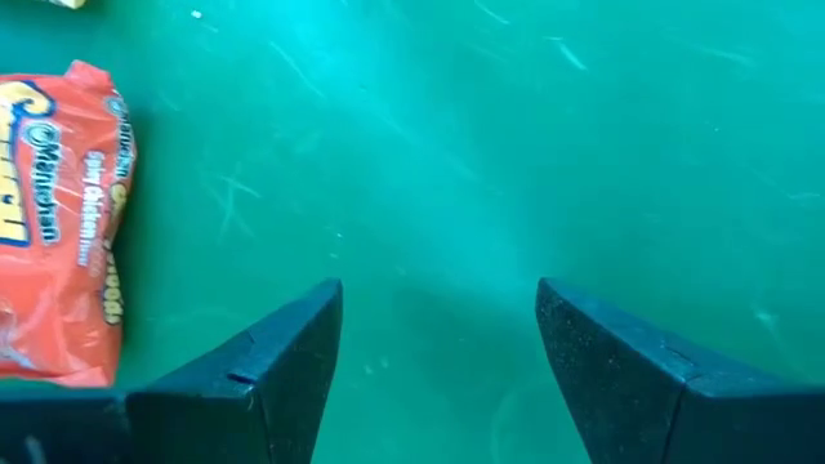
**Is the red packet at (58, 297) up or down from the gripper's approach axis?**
Down

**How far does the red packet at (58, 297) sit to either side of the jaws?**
Left by 14.0 centimetres

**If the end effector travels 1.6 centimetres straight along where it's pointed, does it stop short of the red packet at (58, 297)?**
Yep

